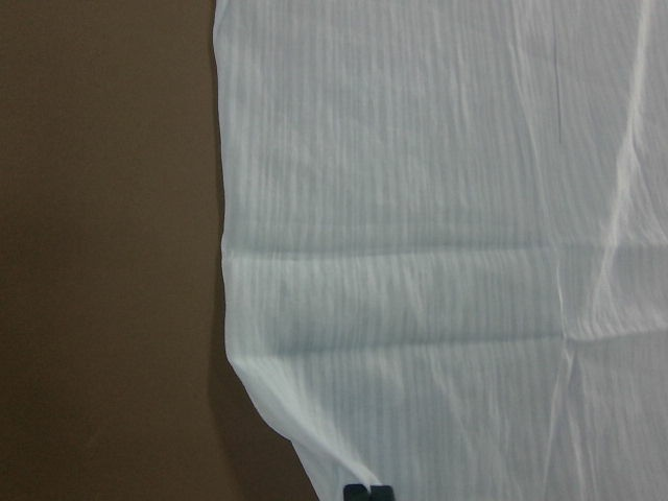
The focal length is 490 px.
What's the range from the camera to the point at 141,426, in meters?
0.180 m.
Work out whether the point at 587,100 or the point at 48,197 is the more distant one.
The point at 587,100.
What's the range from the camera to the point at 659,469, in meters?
0.204 m.
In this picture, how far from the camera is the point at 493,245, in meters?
0.219 m.
